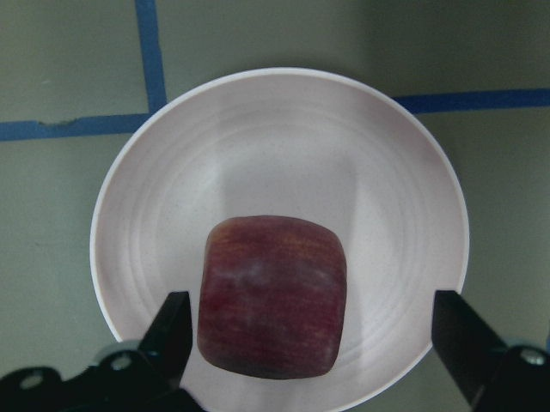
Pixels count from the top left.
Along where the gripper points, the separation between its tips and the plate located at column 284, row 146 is 6.7 cm.
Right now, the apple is 1.6 cm from the gripper tips.
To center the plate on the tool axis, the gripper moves 1.2 cm left and 5.7 cm up.
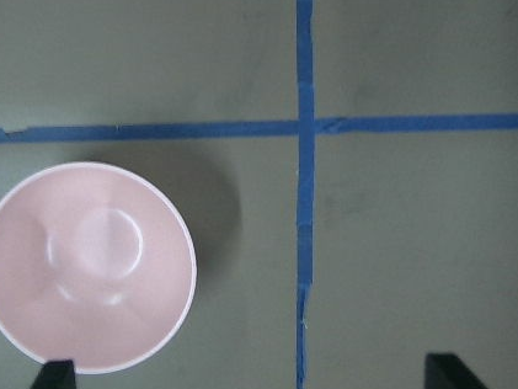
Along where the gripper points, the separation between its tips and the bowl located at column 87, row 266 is 19.8 cm.
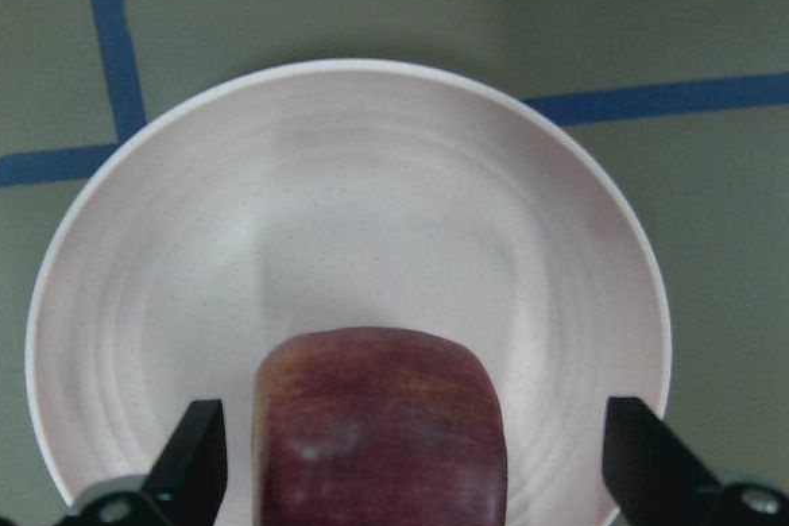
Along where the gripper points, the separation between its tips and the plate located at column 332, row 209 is 5.0 cm.
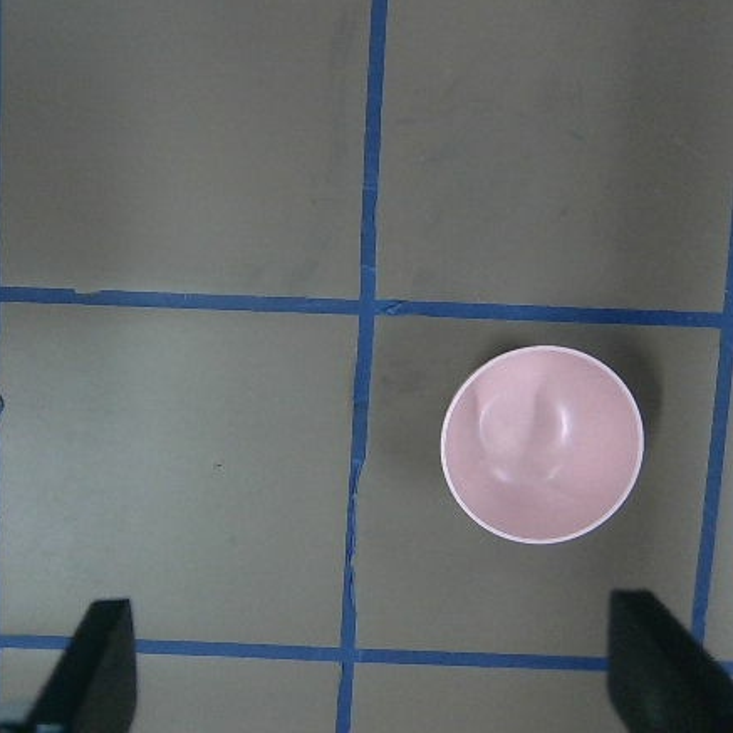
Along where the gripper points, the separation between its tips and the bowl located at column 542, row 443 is 34.9 cm.
